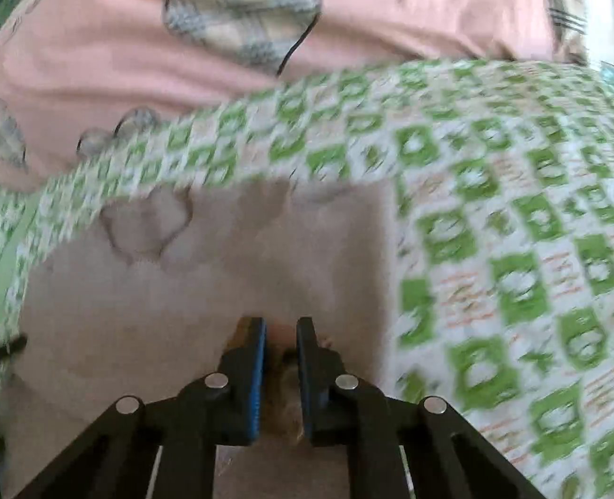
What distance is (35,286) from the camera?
0.842 feet

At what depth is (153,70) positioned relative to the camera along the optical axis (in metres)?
0.310

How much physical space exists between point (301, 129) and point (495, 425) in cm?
29.5

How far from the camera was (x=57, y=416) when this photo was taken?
0.505ft

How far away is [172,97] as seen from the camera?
34.6cm

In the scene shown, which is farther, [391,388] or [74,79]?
[74,79]

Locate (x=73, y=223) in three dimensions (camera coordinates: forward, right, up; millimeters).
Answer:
(331, -346, 41)

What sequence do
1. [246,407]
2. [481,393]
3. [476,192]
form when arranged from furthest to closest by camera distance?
[476,192] > [481,393] > [246,407]

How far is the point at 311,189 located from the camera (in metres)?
0.220

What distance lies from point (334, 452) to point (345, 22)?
0.418 meters

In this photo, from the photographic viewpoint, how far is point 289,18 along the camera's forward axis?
0.918 ft

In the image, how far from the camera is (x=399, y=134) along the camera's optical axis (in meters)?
0.233

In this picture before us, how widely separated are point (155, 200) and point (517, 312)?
32.6 cm

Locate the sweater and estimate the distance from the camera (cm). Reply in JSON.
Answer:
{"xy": [196, 280], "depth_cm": 22.2}

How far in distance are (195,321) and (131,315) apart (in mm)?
75

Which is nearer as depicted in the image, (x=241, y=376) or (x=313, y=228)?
(x=241, y=376)

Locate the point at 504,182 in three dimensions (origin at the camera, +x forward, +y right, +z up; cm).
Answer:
(18.1, 15.2, 5.1)

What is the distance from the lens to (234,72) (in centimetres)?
33.8
